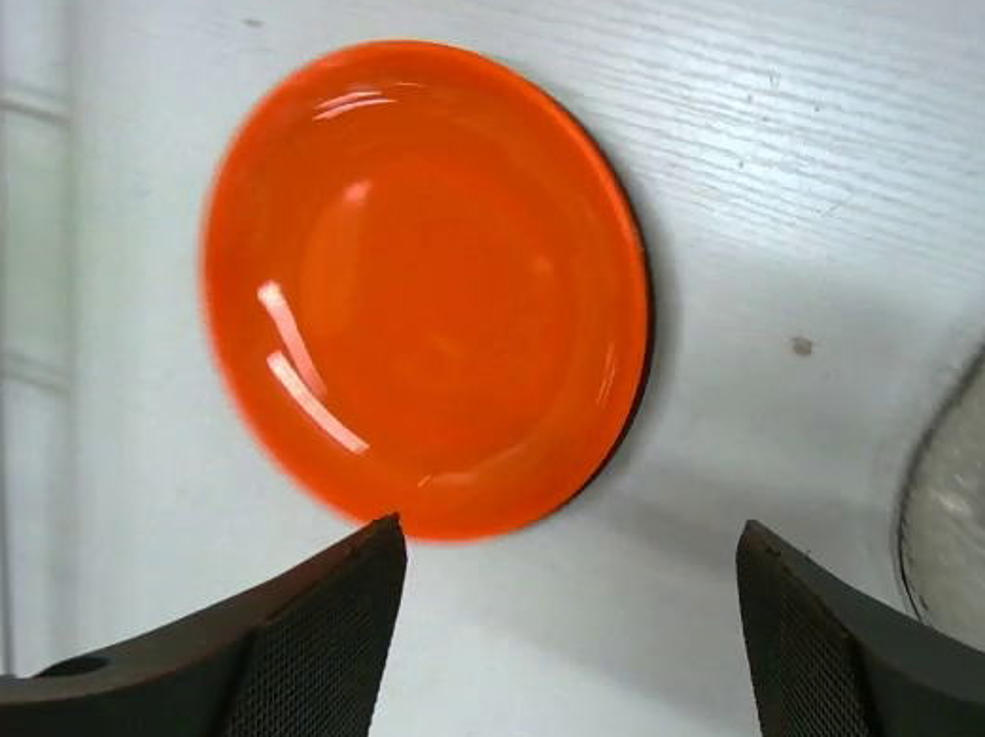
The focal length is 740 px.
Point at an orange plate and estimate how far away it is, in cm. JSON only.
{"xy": [430, 297], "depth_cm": 23.9}
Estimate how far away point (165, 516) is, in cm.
30.9
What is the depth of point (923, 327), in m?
0.204
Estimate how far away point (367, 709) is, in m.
0.128
